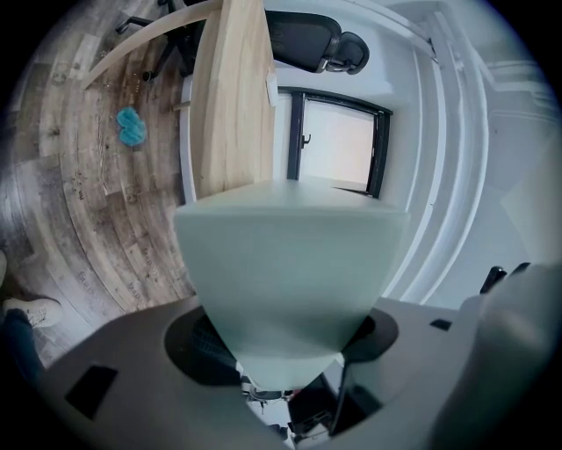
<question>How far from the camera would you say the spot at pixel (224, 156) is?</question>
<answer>0.173 metres</answer>
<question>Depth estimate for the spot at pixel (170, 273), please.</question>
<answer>0.809 metres</answer>
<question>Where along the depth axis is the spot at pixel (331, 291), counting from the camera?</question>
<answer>0.062 metres</answer>
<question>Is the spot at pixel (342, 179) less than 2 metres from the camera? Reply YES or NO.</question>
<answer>YES</answer>
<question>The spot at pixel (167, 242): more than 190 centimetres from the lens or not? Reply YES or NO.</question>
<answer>NO</answer>
